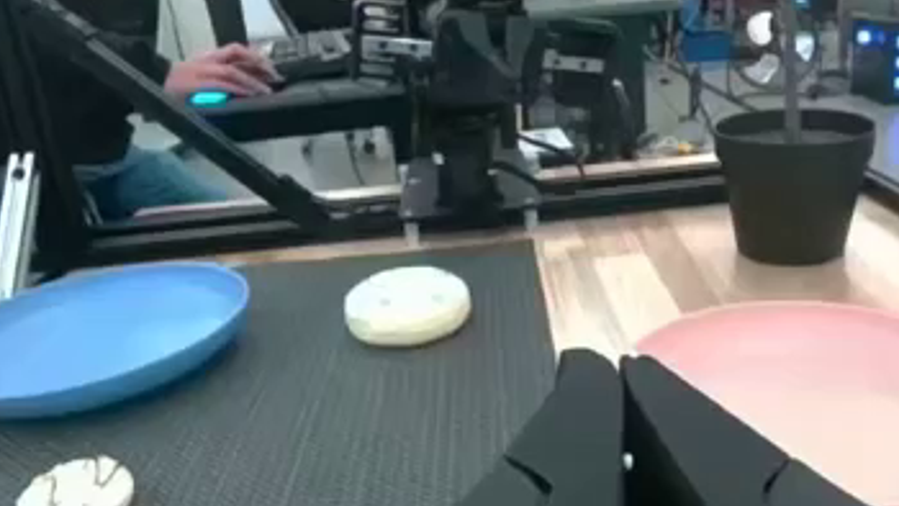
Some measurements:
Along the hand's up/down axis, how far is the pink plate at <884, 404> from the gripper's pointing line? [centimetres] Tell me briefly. 17.2 centimeters down in the wrist view.
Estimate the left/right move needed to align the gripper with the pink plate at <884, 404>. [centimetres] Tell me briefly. From here, 16.8 centimeters right.
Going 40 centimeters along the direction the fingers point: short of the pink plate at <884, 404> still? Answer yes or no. no
